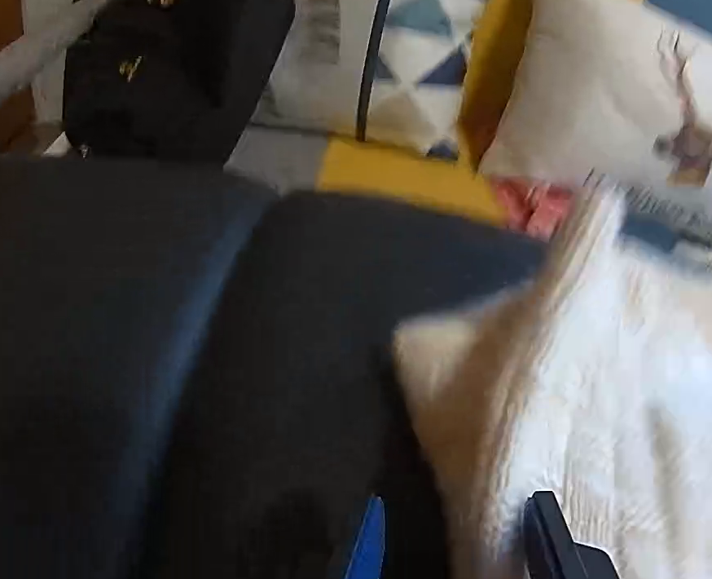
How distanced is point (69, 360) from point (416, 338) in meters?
0.130

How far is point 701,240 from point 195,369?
2.376 feet

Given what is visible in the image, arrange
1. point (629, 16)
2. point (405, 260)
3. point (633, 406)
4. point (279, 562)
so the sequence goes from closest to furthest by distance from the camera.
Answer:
point (279, 562), point (633, 406), point (405, 260), point (629, 16)

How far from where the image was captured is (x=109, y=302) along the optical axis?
187mm

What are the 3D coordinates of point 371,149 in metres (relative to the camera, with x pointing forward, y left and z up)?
(0.645, -0.015, 0.185)

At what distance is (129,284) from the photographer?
196mm

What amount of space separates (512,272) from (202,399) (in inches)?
5.72

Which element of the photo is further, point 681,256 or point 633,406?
point 681,256

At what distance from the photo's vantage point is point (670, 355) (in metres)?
0.175

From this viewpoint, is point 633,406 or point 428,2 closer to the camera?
point 633,406

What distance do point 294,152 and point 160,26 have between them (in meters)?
0.240

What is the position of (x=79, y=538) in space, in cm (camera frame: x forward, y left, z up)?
(12.3, 8.9, -6.9)

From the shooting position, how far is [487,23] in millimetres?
622

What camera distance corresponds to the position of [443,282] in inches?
8.38

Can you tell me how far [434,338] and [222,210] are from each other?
127 mm

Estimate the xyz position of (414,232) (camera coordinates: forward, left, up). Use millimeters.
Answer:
(239, -27, 28)

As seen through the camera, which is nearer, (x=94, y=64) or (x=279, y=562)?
(x=279, y=562)

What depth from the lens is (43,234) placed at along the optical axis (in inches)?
8.29

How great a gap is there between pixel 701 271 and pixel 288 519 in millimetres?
681

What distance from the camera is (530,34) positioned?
57.4 centimetres

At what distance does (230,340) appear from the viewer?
18.3 cm

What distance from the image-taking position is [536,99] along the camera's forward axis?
1.902 ft

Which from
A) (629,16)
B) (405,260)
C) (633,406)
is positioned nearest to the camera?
(633,406)
